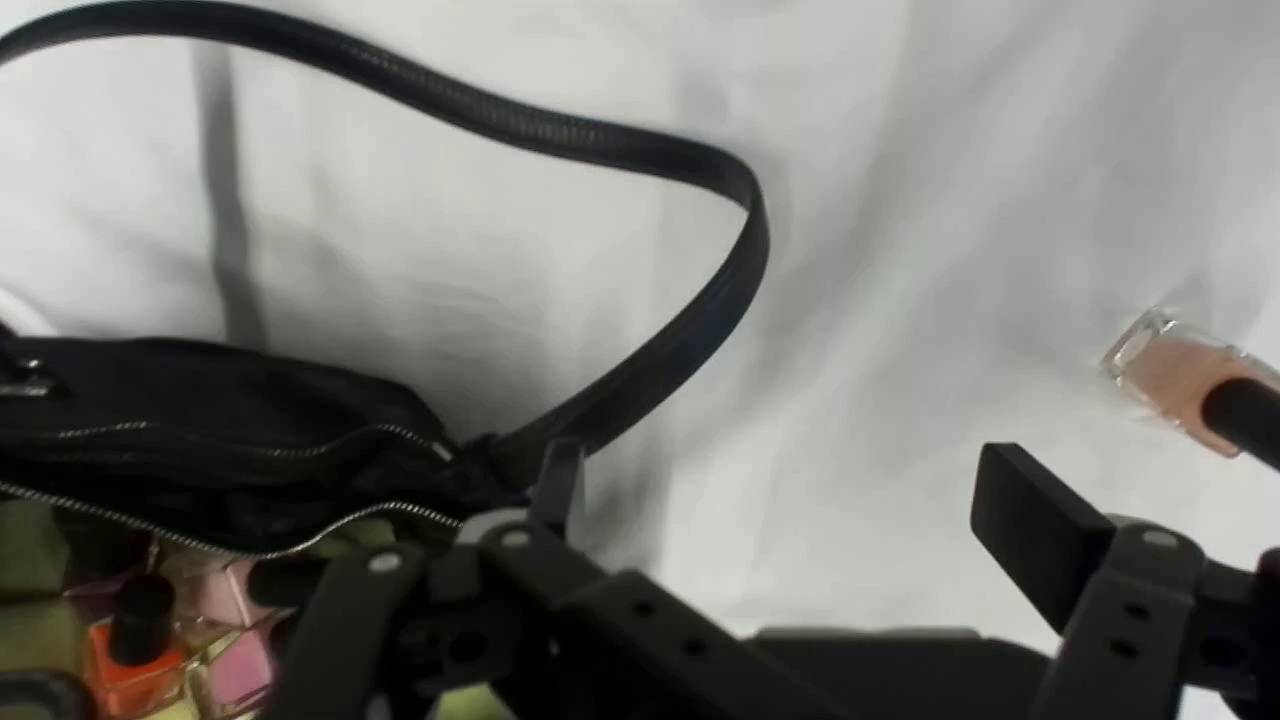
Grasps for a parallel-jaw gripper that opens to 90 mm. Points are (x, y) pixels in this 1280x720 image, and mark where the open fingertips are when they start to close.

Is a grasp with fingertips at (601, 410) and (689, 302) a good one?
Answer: No

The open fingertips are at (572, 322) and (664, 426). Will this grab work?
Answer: Yes

